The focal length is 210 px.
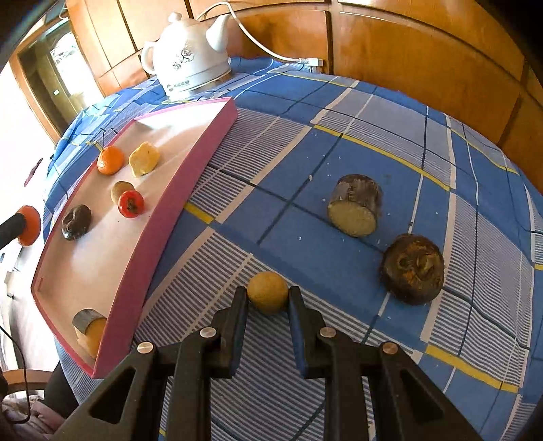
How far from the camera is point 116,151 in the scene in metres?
0.21

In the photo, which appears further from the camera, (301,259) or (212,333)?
(301,259)

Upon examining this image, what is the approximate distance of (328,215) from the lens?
140 millimetres

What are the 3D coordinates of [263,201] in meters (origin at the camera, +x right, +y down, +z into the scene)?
(-0.003, -0.028, 0.165)

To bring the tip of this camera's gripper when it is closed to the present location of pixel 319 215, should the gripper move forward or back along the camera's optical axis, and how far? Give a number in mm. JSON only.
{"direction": "forward", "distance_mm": 24}

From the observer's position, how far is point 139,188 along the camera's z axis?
191 mm

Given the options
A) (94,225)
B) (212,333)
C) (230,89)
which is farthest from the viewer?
(230,89)

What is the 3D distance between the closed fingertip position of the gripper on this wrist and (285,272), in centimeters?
1.8

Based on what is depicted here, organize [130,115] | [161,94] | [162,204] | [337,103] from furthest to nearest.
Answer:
[161,94] → [130,115] → [337,103] → [162,204]

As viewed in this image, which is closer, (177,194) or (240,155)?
(177,194)

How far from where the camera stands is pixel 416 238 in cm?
11.1

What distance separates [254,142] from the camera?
0.669ft

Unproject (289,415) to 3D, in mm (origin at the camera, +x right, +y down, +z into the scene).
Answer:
(13, 103, 88)

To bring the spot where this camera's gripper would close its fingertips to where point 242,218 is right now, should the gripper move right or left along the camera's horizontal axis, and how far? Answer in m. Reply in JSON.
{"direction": "left", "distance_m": 0.020}

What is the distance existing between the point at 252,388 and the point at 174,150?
24.4cm

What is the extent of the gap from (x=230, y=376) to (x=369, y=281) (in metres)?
0.10

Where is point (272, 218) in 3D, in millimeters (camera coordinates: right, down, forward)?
(4, -13, 156)

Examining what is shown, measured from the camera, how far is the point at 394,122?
0.20m

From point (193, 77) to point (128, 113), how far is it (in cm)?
19.8

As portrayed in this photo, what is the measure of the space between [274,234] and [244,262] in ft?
0.09

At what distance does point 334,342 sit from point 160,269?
130 millimetres

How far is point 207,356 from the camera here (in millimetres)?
69

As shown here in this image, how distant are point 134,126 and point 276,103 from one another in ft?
0.75

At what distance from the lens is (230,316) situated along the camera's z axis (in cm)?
9.2

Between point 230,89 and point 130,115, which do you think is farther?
point 130,115

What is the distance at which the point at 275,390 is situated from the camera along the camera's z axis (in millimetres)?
97

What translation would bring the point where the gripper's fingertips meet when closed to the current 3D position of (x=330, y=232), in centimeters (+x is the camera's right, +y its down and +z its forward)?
(4.4, -3.9, 1.6)
